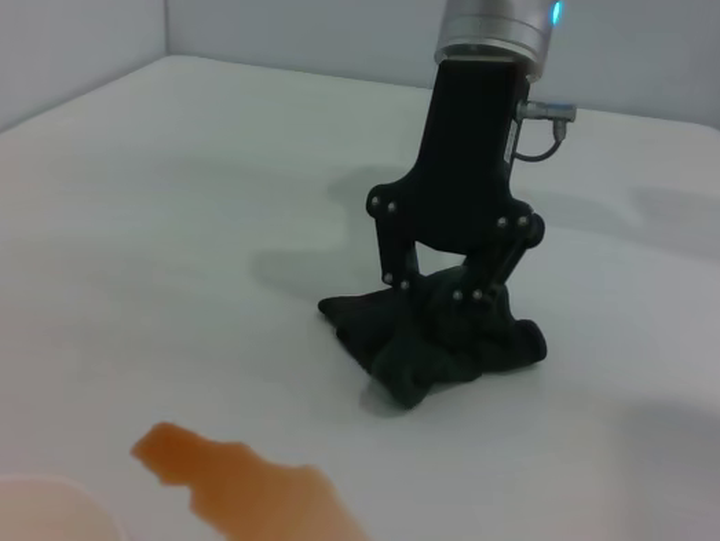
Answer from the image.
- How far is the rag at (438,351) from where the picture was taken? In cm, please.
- 41.1 cm
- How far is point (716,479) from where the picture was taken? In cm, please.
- 38.4 cm
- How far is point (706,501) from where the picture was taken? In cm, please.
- 37.1 cm
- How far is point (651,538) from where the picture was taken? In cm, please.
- 34.8 cm
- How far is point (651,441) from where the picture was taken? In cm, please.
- 40.4 cm
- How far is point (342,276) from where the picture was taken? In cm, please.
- 51.8 cm
